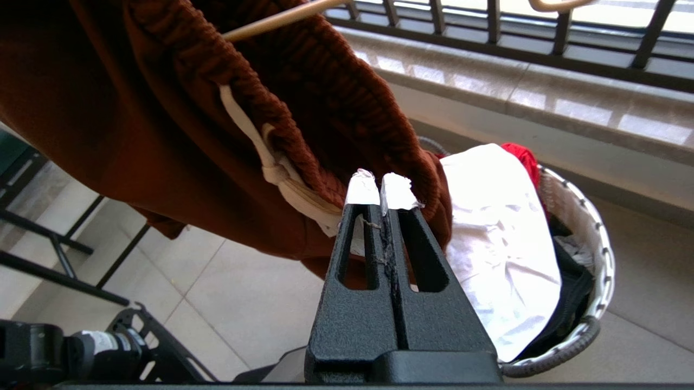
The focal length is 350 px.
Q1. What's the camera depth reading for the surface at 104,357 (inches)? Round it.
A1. I'd estimate 19 in.

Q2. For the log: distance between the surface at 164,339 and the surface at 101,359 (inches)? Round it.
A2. Roughly 4 in in a straight line.

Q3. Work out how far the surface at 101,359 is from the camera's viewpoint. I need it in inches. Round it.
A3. 19 in.

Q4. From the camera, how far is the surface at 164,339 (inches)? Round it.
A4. Roughly 22 in from the viewpoint.

